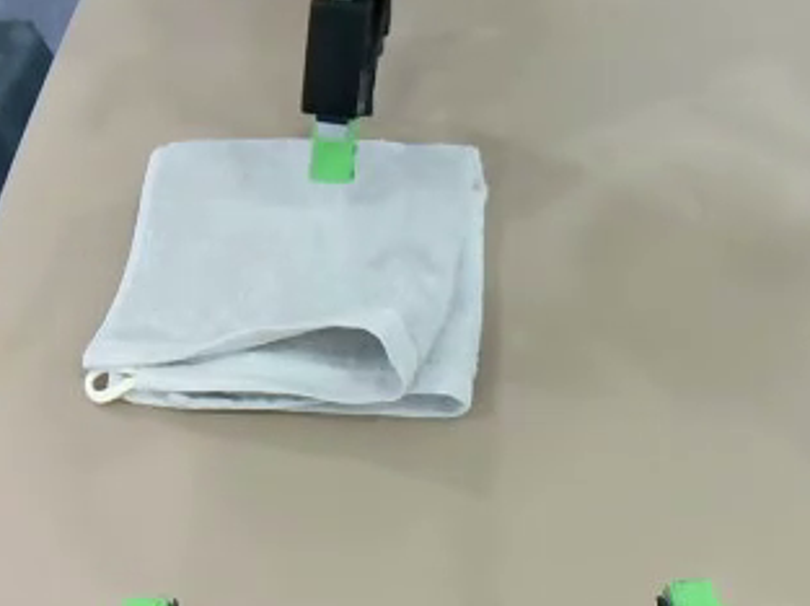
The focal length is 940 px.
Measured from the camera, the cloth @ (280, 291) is 20 inches away.
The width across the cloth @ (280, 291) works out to 8 inches.
